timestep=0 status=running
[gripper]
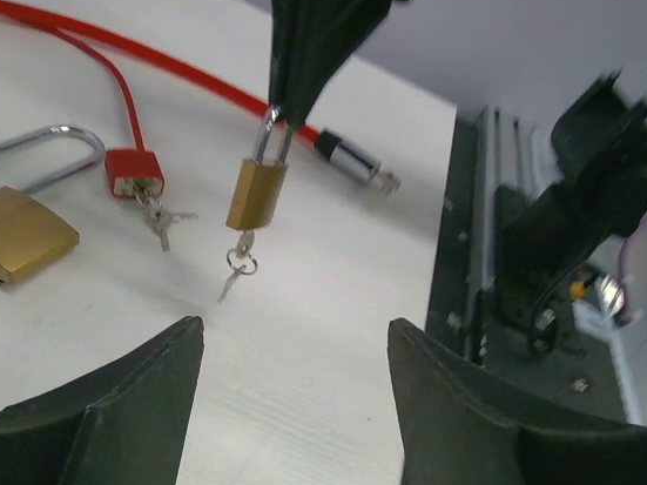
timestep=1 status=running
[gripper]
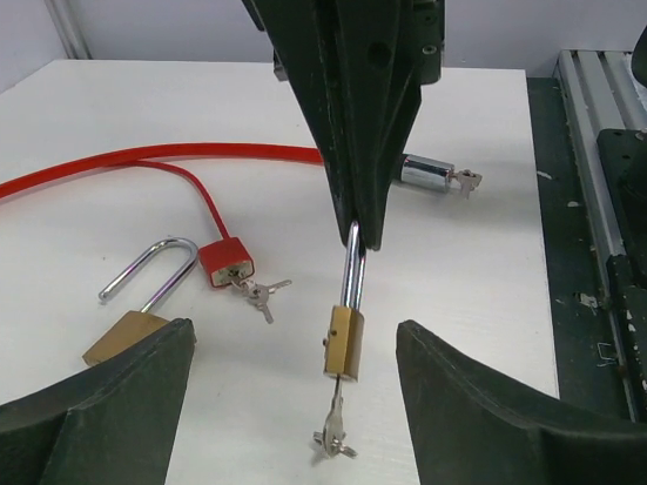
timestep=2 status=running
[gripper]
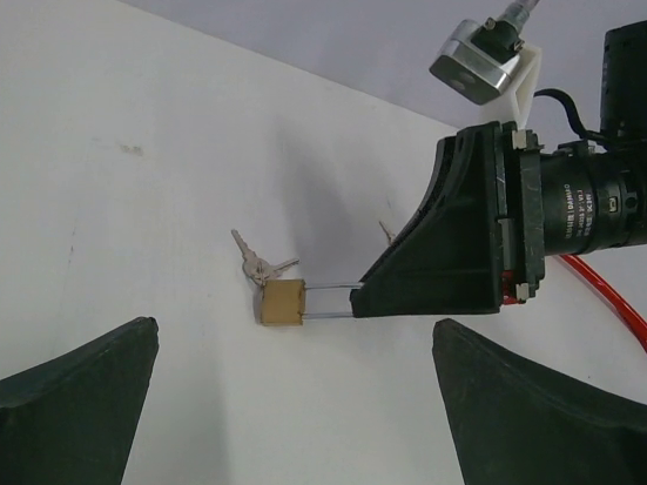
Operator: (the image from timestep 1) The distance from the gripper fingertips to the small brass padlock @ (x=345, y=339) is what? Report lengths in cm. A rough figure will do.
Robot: 3
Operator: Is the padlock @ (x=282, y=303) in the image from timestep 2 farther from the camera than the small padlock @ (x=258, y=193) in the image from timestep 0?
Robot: yes
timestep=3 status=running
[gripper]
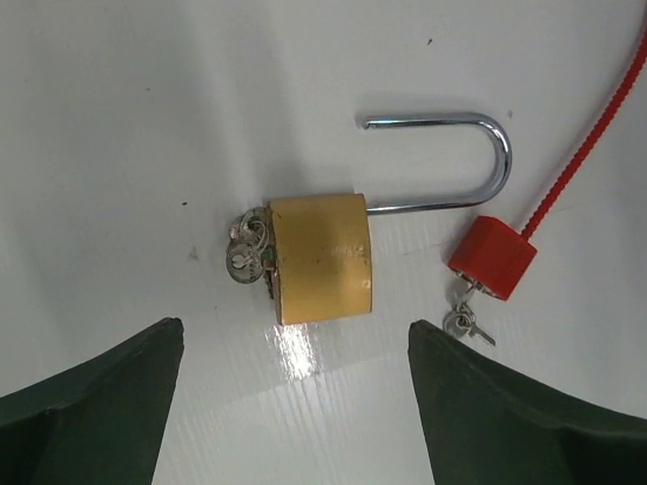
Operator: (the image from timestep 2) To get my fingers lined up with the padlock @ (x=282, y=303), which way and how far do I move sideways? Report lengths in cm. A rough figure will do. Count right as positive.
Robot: -1
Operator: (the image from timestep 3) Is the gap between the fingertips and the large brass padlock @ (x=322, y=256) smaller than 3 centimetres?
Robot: no
